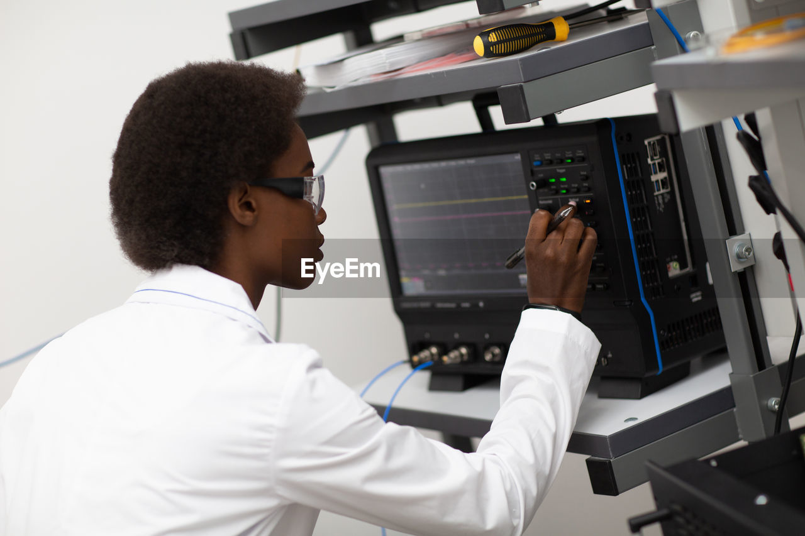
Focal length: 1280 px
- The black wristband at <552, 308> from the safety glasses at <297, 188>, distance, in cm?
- About 31.2 centimeters.
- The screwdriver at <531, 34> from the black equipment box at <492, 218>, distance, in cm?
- About 27.1 centimeters.
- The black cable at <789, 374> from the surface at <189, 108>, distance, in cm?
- About 71.2 centimeters.
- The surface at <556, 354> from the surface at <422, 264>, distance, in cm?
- About 37.6 centimeters.
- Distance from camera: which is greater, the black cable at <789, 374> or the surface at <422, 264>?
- The surface at <422, 264>, by depth.
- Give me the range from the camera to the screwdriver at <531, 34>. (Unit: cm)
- I'd say 142.8 centimeters.
